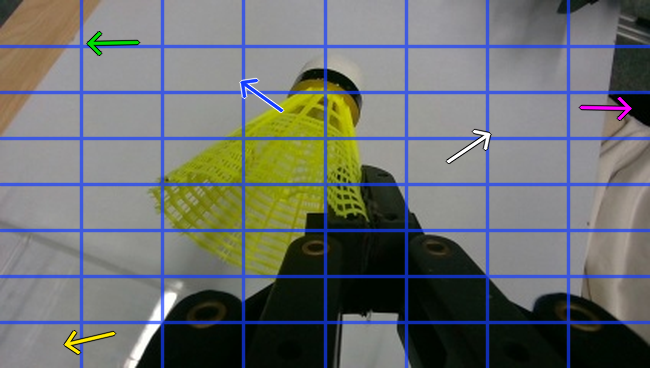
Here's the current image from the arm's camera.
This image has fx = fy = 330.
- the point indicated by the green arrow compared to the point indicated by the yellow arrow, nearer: The point indicated by the yellow arrow.
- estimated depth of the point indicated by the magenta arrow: 41.4 centimetres.
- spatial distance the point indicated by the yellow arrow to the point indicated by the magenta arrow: 63.2 centimetres.
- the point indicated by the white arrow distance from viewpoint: 30.4 centimetres.
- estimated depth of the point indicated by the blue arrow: 31.0 centimetres.
